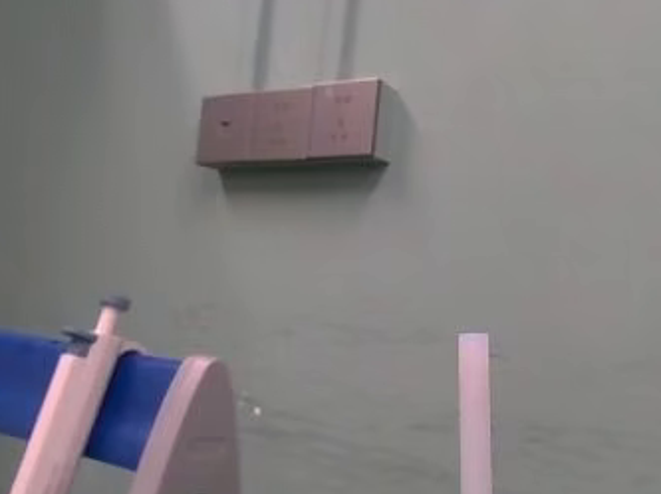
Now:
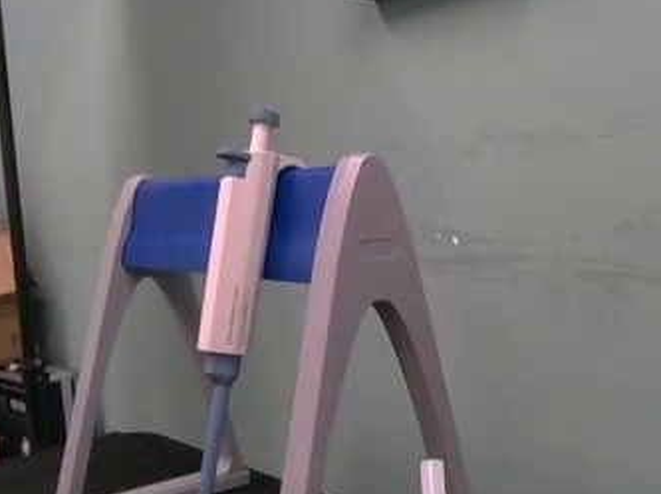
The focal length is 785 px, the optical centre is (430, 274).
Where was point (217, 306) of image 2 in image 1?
[32, 481]
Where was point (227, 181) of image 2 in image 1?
[66, 359]
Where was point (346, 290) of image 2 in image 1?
[170, 486]
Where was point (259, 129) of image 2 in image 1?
[108, 313]
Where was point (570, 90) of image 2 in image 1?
[388, 294]
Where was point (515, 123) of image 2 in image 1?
[333, 313]
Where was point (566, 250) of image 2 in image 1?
[363, 439]
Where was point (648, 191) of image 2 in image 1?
[444, 397]
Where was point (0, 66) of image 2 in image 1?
out of view
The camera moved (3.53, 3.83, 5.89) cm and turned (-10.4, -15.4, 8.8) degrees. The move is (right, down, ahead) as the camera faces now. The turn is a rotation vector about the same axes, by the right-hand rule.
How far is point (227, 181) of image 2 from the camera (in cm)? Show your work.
Same point in image 1: (66, 359)
Lens distortion: small
With the camera's turn undone = (66, 359) rotated by (10.4, 15.4, -8.8) degrees = (305, 249)
Disparity in x = 305 − 227 = 78 px
Pixels from centre = 305 − 430 = -125 px
Depth = (focal length × move right − pixels from centre × move ahead) ÷ disparity = (785 × 3.53 − (-125) × 5.89) ÷ 78 = (2771.05 − (-736.25)) ÷ 78 = 3507.3 ÷ 78 = 45.0 cm
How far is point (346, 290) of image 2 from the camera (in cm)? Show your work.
Same point in image 1: (170, 486)
Lens distortion: small
With the camera's turn undone = (170, 486) rotated by (10.4, 15.4, -8.8) degrees = (416, 351)
Disparity in x = 416 − 346 = 70 px
Pixels from centre = 416 − 430 = -14 px
Depth = (focal length × move right − pixels from centre × move ahead) ÷ disparity = (785 × 3.53 − (-14) × 5.89) ÷ 70 = (2771.05 − (-82.46)) ÷ 70 = 2853.51 ÷ 70 = 40.8 cm
